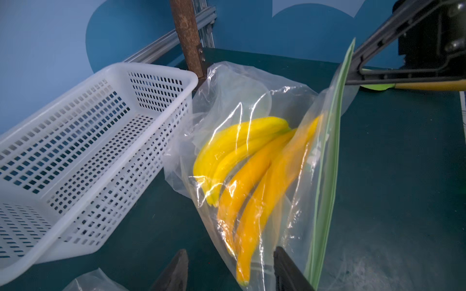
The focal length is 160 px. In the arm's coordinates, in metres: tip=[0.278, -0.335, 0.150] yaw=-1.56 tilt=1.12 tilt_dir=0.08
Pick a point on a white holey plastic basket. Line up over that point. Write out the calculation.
White holey plastic basket: at (81, 163)
Where the gripper would land: (246, 266)
Error right in the picture: about -0.337 m
Error up in the picture: about 0.177 m
Picture right, in the arm's axes = (cos(yaw), sin(yaw)) = (cos(-1.56), sin(-1.56)) = (0.011, -1.000)
Picture up, in the arm's axes = (-sin(yaw), cos(yaw)) = (1.000, 0.011)
Move = error right * picture right + error up * picture up = -0.337 * (0.011, -1.000) + 0.177 * (1.000, 0.011) = (0.173, 0.339) m
Target = tip + move = (0.278, -0.335) + (0.173, 0.339) = (0.451, 0.004) m
Distance to move = sqrt(0.173^2 + 0.339^2) = 0.381 m
Lined up already (within 0.02 m)? 0.381 >= 0.02, so no
